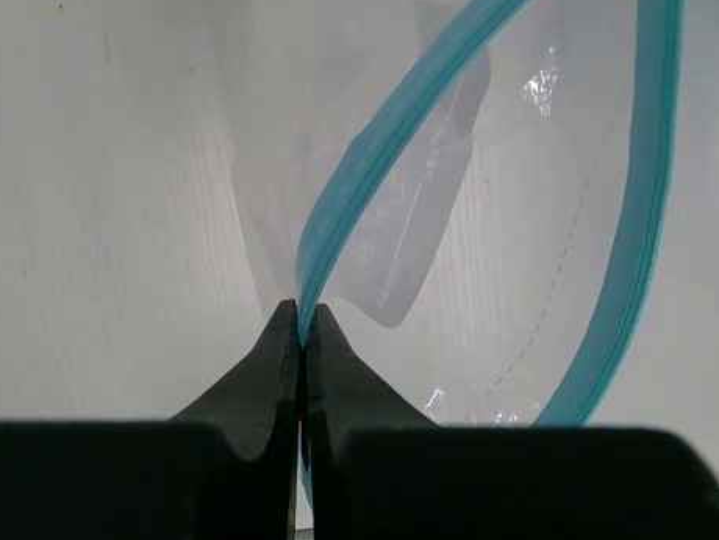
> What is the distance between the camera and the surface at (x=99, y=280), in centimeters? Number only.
35.5
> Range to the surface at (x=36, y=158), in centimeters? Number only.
33.1
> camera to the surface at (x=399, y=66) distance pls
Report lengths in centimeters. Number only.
31.4
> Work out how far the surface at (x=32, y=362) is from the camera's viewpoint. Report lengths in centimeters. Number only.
37.1
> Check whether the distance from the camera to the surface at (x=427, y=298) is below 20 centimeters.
No
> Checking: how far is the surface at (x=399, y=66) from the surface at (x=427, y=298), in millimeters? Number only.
132
